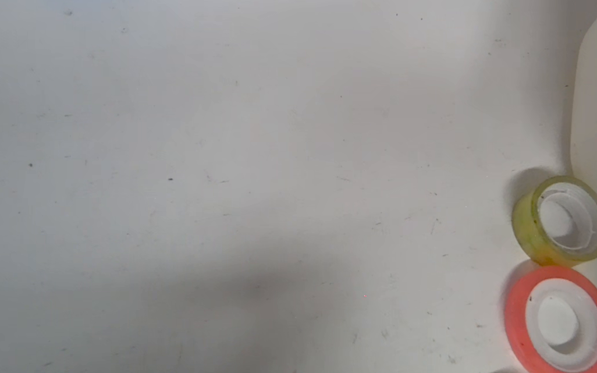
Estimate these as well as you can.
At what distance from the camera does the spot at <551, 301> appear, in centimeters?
Its depth is about 17 cm.
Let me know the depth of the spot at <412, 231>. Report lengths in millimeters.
The camera is 186 mm from the spot at <412, 231>.
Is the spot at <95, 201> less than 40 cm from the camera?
yes
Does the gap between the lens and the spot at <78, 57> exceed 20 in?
no
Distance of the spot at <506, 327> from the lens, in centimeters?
Approximately 17 cm.
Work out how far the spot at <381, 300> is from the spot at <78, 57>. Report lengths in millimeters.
187 mm
